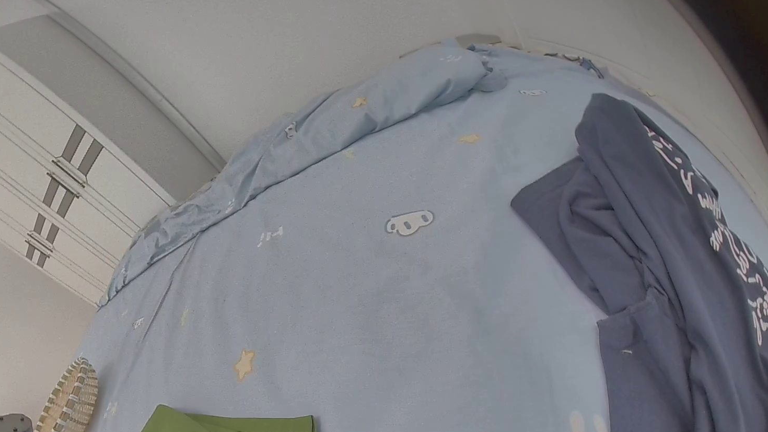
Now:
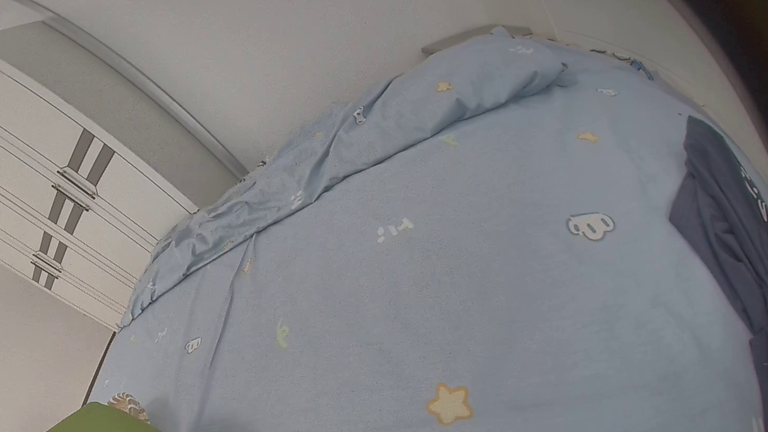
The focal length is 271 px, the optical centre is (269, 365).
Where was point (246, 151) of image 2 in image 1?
[229, 148]
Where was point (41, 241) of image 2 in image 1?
[35, 222]
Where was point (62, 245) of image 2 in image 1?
[54, 227]
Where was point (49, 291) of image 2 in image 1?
[41, 268]
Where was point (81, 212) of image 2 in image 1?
[72, 199]
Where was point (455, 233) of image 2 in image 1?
[302, 239]
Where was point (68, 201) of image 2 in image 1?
[61, 188]
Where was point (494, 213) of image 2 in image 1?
[337, 220]
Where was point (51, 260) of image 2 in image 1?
[44, 240]
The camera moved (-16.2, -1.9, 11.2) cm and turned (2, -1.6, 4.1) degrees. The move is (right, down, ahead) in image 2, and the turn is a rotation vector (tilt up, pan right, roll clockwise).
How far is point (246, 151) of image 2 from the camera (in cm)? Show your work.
In image 1: (229, 148)
Lens distortion: too large to triangulate
Estimated depth ≈ 129.0 cm
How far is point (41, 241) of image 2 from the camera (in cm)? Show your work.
In image 1: (35, 222)
Lens distortion: too large to triangulate
Estimated depth ≈ 134.3 cm
